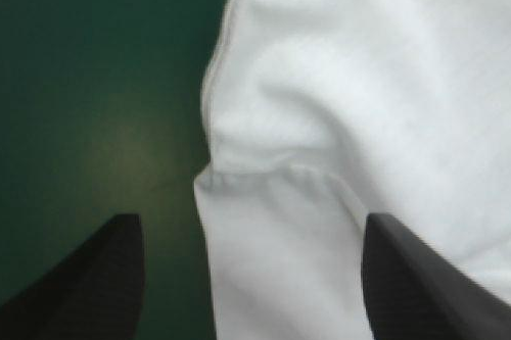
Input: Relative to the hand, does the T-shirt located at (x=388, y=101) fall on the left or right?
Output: Right
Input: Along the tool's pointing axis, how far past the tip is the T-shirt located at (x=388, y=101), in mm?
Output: Approx. 50 mm
